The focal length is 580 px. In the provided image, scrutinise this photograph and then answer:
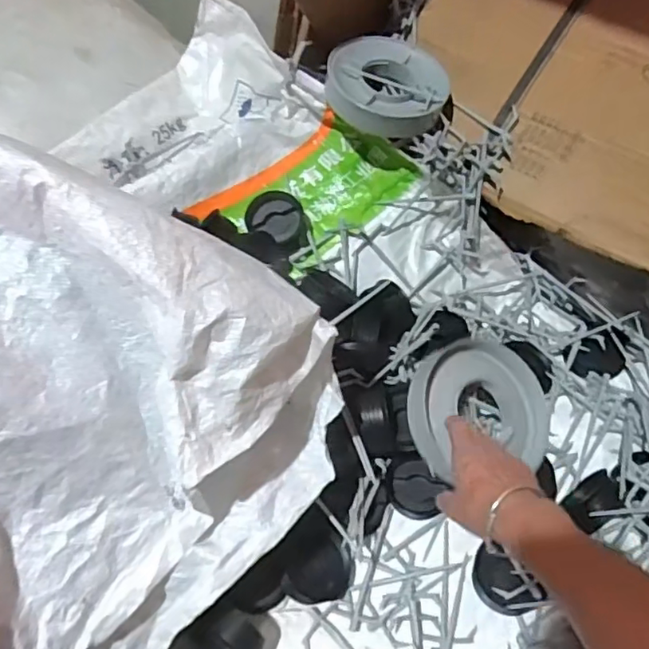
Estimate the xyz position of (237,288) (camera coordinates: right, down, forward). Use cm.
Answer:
(-6.8, -2.9, 45.8)

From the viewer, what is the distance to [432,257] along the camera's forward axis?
781 millimetres

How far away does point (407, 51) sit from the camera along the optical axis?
770mm

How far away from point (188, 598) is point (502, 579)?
313 millimetres

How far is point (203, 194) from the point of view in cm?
75.9

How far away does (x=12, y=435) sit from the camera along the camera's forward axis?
1.440ft

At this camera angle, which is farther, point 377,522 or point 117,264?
point 377,522

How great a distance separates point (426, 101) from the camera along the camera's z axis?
0.717 m

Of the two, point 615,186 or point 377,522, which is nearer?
point 377,522

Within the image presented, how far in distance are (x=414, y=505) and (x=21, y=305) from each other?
45.6 cm

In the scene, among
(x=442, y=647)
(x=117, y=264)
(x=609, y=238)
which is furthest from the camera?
(x=609, y=238)

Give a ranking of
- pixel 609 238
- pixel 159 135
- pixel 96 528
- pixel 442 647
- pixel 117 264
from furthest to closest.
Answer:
pixel 159 135
pixel 609 238
pixel 442 647
pixel 96 528
pixel 117 264

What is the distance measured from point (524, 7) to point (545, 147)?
301mm

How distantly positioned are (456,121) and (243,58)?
323mm

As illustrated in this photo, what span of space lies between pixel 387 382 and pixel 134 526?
323mm

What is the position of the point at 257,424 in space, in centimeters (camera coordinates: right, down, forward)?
(-5.5, 8.3, 48.1)

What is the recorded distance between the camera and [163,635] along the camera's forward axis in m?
0.517

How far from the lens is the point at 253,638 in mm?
557

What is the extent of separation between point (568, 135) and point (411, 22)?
0.271 meters

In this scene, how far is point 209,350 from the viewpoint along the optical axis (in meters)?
0.454

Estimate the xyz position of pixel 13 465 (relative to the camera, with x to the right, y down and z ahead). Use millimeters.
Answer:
(-240, 109, 450)

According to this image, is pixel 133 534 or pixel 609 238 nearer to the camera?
pixel 133 534

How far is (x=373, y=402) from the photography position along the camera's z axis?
61.6 cm
